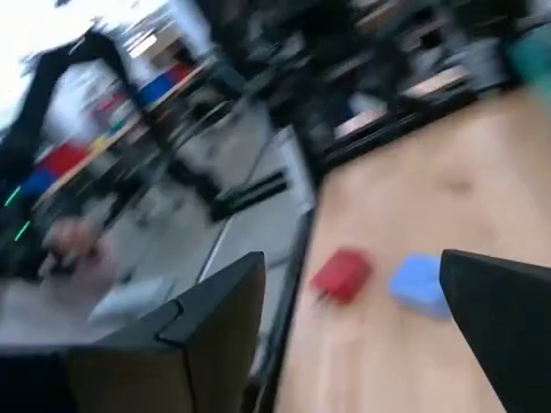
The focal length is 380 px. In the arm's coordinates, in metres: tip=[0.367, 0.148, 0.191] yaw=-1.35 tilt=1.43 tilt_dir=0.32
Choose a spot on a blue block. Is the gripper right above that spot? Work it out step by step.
Blue block: pixel (413, 287)
Spot straight below the gripper: below the picture
Gap right in the picture ~ -0.031 m
Gap up in the picture ~ 0.165 m
Picture right, in the arm's axes = (cos(yaw), sin(yaw)) = (cos(-1.35), sin(-1.35)) = (0.219, -0.976)
Picture up, in the arm's axes = (-sin(yaw), cos(yaw)) = (0.976, 0.219)
Move = gap right * picture right + gap up * picture up = -0.031 * (0.219, -0.976) + 0.165 * (0.976, 0.219) = (0.154, 0.066) m
New position = tip + move = (0.367, 0.148) + (0.154, 0.066) = (0.521, 0.214) m
Length of the move = sqrt(0.154**2 + 0.066**2) = 0.168 m
Lined up (within 0.02 m)? 0.168 >= 0.02, so no
